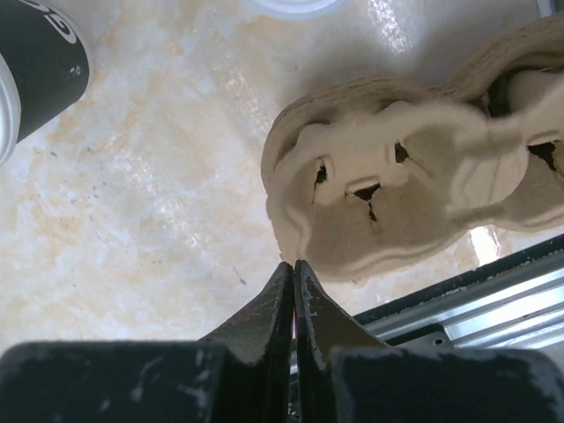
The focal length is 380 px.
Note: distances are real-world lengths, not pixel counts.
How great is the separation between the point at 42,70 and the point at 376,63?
192 mm

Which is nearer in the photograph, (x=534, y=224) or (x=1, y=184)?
(x=534, y=224)

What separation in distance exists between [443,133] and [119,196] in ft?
0.82

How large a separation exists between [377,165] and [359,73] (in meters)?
0.07

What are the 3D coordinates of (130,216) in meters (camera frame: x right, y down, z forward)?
(-0.124, 0.004, 0.322)

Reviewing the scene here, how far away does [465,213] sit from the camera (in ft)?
0.68

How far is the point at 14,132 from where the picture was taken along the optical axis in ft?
0.58

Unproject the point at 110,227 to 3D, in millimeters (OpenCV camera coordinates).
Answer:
(-144, 14, 330)

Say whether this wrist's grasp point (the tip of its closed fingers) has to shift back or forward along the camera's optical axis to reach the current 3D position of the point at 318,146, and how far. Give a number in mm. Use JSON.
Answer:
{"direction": "forward", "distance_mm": 36}

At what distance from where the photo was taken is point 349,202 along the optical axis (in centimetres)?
25.3

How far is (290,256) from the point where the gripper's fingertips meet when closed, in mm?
47

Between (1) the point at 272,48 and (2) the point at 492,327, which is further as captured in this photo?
(2) the point at 492,327

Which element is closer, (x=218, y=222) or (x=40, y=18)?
(x=40, y=18)

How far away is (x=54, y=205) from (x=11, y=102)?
171mm

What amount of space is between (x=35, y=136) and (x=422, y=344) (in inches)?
14.63

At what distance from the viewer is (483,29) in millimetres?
233

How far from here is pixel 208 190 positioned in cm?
30.5

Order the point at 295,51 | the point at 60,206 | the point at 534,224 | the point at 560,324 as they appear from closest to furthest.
the point at 534,224 → the point at 295,51 → the point at 60,206 → the point at 560,324

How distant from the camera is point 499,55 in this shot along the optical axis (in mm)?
172

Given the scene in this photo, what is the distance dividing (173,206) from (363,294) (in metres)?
0.18

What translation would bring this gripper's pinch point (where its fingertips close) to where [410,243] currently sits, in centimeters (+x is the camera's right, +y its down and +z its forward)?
(7.0, -0.3, 7.0)

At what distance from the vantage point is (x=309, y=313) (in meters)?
0.09

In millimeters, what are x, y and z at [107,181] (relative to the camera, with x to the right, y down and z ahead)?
(-137, -24, 307)

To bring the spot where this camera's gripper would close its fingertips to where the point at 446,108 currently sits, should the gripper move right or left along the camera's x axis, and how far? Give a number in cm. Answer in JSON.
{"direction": "right", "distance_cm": 6.9}

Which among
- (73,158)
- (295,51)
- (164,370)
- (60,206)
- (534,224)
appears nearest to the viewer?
(164,370)

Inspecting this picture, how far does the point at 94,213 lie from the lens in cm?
32.3

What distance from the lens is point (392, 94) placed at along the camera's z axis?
0.18 m
